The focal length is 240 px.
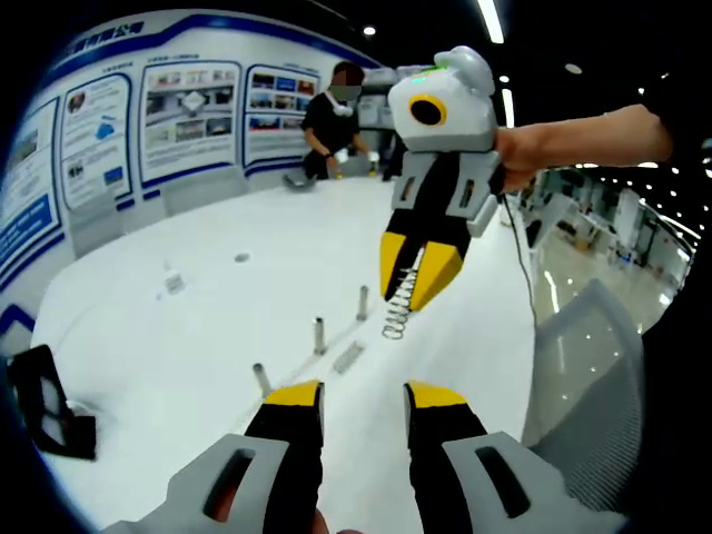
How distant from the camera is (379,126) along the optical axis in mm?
2297

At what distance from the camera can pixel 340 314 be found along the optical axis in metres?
0.364

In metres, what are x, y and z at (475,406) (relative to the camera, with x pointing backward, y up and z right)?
(-0.230, -0.164, 0.142)

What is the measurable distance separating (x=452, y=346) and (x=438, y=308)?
8.9 cm

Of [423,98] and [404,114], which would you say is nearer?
[423,98]

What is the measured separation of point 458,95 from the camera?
4.38 inches

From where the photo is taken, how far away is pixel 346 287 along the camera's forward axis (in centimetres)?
42.7

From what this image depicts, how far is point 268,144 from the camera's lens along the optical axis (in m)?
2.031

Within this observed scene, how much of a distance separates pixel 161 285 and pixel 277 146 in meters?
2.271

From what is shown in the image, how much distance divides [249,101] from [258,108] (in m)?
0.127

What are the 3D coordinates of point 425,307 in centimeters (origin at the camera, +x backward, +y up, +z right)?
(-39.5, -6.1, 11.4)

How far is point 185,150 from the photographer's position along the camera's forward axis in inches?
53.84

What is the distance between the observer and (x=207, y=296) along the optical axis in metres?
0.359

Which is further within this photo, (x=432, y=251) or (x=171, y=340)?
(x=171, y=340)

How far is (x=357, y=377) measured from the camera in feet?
0.875

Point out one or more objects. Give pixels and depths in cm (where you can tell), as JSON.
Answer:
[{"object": "spring", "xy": [399, 306]}, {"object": "pins", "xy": [319, 335], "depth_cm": 27.2}]

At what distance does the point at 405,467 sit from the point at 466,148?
0.287 m

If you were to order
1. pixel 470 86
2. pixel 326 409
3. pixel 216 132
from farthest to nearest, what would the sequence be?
pixel 216 132, pixel 326 409, pixel 470 86
